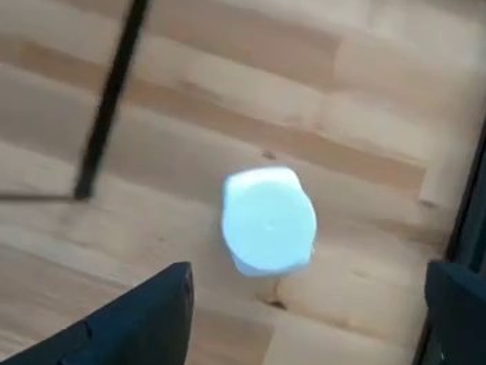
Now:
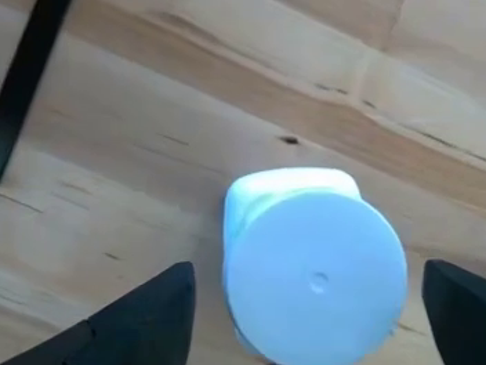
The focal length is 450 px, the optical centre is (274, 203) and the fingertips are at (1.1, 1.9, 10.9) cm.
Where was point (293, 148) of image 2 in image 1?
[272, 161]
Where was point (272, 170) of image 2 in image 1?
[245, 172]
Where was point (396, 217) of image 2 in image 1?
[343, 199]
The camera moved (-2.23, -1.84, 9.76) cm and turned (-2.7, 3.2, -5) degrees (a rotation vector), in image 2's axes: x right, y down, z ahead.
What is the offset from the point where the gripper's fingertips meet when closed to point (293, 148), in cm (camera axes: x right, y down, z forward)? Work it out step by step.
Same point in image 1: (272, 161)
Lens distortion: small
Without the rotation = (272, 161) rotated by (2.7, -3.2, 5) degrees = (251, 138)
Shift in x = 251 - 293 = -42 px
Pixels from centre = 251 - 274 = -23 px
Depth = (focal length * move right - pixels from centre * move ahead) / shift = (450 * (-2.23) - (-23) * 9.76) / (-42) = (-1003.5 - (-224.48)) / (-42) = -779.02 / (-42) = 18.5 cm
Right of the camera = (x - centre x) * depth / focal length = (293 - 274) * 18.5 / 450 = 0.8 cm
Down from the camera = (y - centre y) * depth / focal length = (148 - 203) * 18.5 / 450 = -2.3 cm
From the fingertips = (right, down, depth) - fingertips = (0.8, -2.3, 18.5) - (1.1, 1.9, 10.9) = (-0.3, -4.2, 7.6) cm
Between the fingers? no
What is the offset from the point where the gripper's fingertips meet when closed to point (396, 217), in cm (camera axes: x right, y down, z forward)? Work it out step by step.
Same point in image 1: (343, 199)
Lens distortion: small
Without the rotation = (343, 199) rotated by (2.7, -3.2, 5) degrees = (319, 183)
Shift in x = 319 - 396 = -77 px
Pixels from centre = 319 - 274 = 45 px
Depth = (focal length * move right - pixels from centre * move ahead) / shift = (450 * (-2.23) - 45 * 9.76) / (-77) = (-1003.5 - 439.2) / (-77) = -1442.7 / (-77) = 18.7 cm
Right of the camera = (x - centre x) * depth / focal length = (396 - 274) * 18.7 / 450 = 5.1 cm
Down from the camera = (y - centre y) * depth / focal length = (217 - 203) * 18.7 / 450 = 0.6 cm
From the fingertips = (right, down, depth) - fingertips = (5.1, 0.6, 18.7) - (1.1, 1.9, 10.9) = (4.0, -1.3, 7.8) cm
Between the fingers? no
